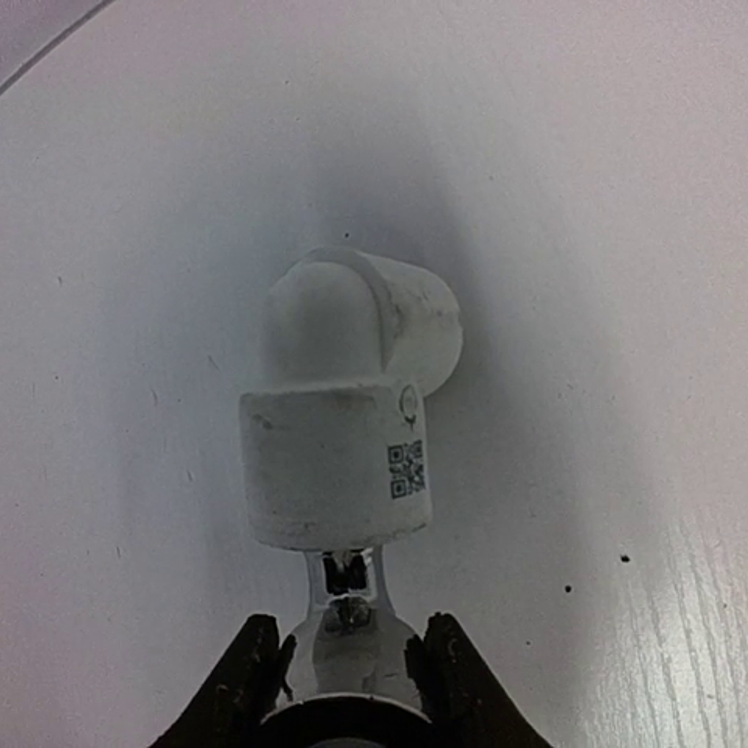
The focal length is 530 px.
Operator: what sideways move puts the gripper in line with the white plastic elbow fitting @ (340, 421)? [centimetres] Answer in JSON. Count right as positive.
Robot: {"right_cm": -0.3}
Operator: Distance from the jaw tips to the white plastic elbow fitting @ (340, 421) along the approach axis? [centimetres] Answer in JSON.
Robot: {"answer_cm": 0.9}
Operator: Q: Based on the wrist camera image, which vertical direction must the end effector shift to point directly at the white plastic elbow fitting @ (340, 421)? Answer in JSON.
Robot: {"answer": "up"}
